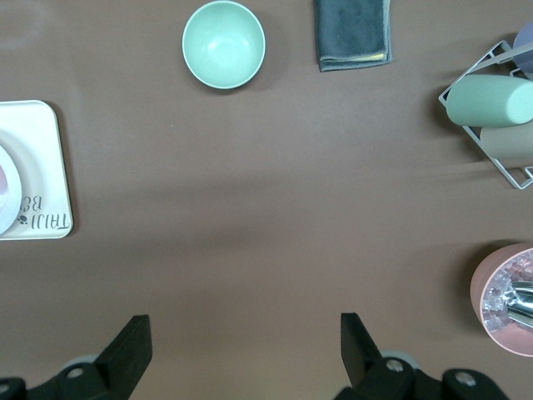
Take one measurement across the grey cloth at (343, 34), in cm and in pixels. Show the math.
Actual size ≈ 12.2 cm
Edge pixels: (316, 36), (390, 32)
Size in pixels = sqrt((390 - 316)^2 + (36 - 32)^2) = 74 px
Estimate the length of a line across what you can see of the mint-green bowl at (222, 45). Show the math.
Actual size ≈ 13.7 cm
Edge pixels: (182, 44), (265, 44)
Size in pixels = 265 - 182 = 83 px
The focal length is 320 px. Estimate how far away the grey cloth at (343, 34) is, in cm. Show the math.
Distance from the camera = focal length * actual size / size in pixels = 320 * 12.2 / 74 = 52.8 cm
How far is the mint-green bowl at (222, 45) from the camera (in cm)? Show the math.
Distance from the camera = focal length * actual size / size in pixels = 320 * 13.7 / 83 = 52.8 cm
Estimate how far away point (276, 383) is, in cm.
68.0
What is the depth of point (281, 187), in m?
0.603
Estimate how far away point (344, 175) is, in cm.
59.2
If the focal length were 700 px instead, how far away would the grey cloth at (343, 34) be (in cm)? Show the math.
Distance from the camera = focal length * actual size / size in pixels = 700 * 12.2 / 74 = 115.4 cm
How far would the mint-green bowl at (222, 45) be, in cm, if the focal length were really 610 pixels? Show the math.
Distance from the camera = focal length * actual size / size in pixels = 610 * 13.7 / 83 = 100.7 cm
